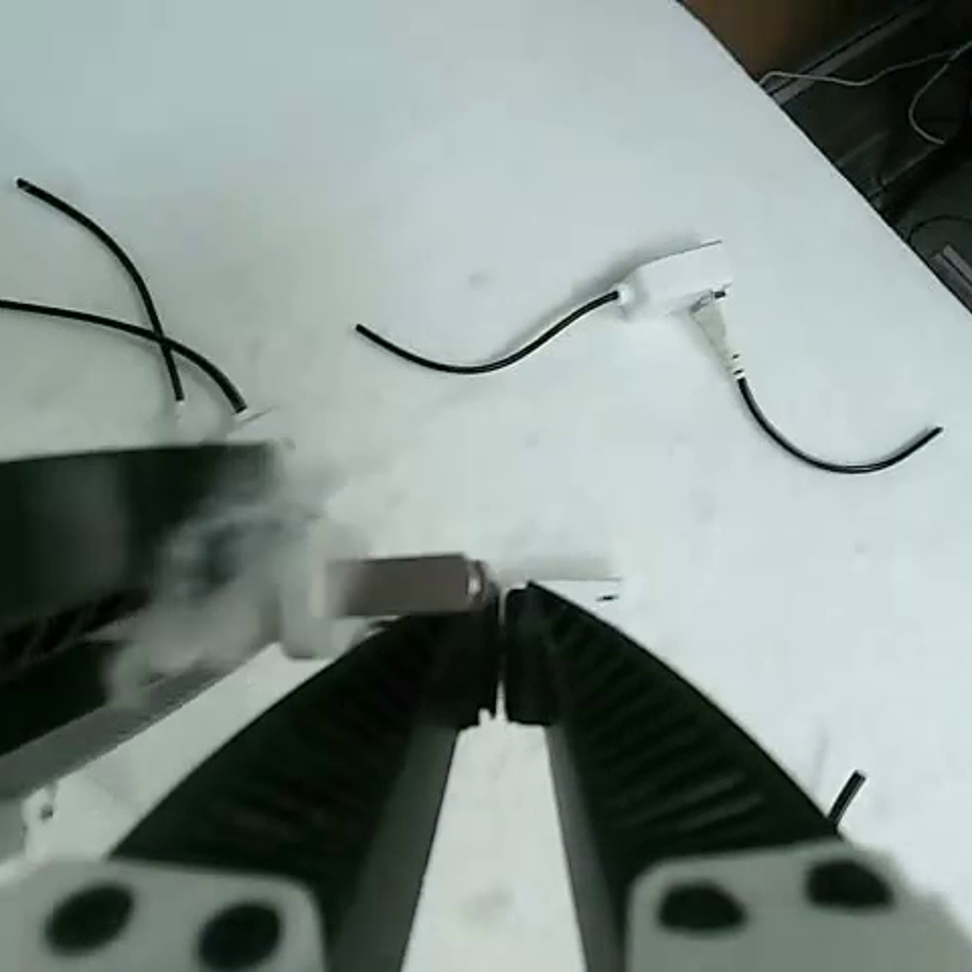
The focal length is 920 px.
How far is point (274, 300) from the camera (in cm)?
41.5
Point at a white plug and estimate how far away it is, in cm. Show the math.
Pixel: (667, 284)
Endpoints: (621, 300), (729, 267)
Apparent size = √((729 − 621)² + (300 − 267)²) = 113 px
Real size ≈ 5.6 cm
Depth = focal length × real size ÷ apparent size = 920 × 5.6 ÷ 113 = 45.6 cm
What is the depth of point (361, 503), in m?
0.39
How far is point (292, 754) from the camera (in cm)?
9.5
